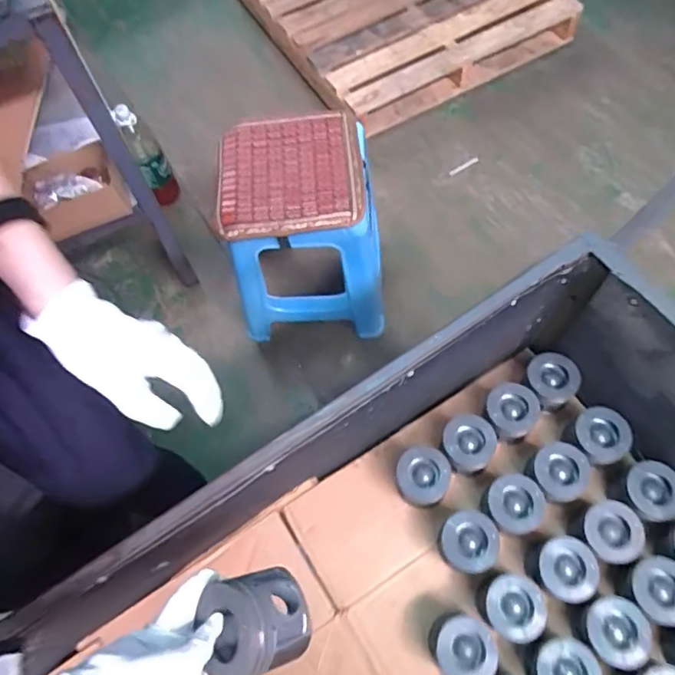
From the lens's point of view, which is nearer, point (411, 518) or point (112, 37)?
point (411, 518)

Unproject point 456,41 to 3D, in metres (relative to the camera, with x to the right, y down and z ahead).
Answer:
(0.363, -0.901, 1.657)

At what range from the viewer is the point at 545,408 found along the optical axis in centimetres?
93.4

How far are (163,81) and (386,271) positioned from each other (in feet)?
3.226

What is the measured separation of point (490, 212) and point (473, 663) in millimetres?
1181

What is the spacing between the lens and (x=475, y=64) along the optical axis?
1.689 metres

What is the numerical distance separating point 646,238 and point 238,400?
3.718ft

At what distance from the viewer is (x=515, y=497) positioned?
33.05 inches

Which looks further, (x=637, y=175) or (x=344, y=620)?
(x=637, y=175)

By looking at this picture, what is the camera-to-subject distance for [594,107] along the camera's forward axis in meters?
1.675

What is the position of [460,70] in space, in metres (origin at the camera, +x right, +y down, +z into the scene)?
(0.376, -0.816, 1.664)

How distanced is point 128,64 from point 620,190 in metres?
1.604

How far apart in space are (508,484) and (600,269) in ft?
1.152

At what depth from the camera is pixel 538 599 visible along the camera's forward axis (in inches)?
30.82

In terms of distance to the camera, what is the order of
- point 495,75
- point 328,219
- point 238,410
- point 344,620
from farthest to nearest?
point 495,75
point 238,410
point 328,219
point 344,620

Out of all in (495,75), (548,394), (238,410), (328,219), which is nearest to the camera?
(548,394)

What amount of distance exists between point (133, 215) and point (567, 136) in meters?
1.271

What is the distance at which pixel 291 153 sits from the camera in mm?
1090

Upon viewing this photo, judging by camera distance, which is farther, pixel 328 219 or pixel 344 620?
pixel 328 219

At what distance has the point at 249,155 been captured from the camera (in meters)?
1.093

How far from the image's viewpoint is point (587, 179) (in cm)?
162.0

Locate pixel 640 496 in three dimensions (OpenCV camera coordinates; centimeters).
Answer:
(46.5, 24.4, 83.6)

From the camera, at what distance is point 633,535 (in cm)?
79.6
